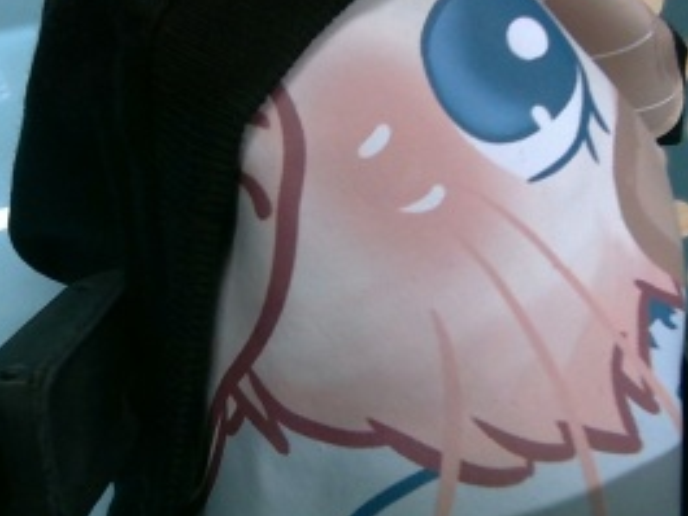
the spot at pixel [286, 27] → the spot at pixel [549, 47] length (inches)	1.2
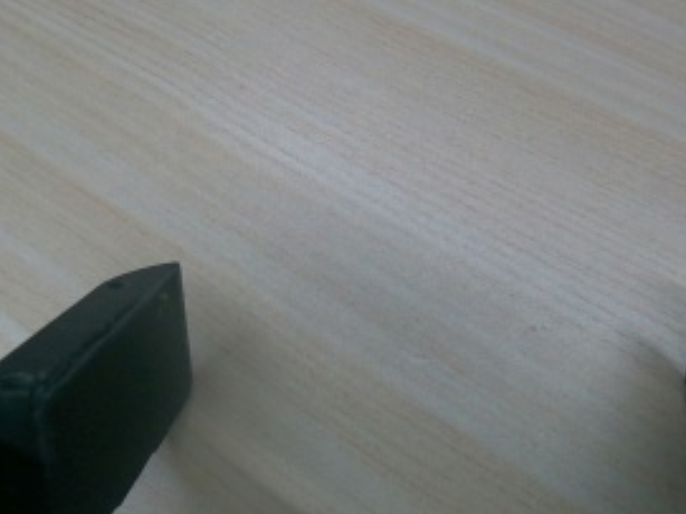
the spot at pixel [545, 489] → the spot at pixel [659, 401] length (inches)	1.1
